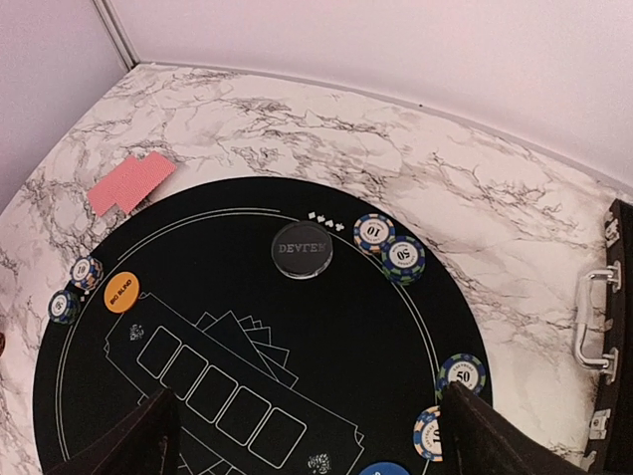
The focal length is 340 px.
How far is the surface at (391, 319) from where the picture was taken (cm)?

around 29.5 centimetres

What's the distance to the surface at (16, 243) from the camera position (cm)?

around 40.5 centimetres

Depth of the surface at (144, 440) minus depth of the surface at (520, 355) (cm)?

around -19.5 centimetres

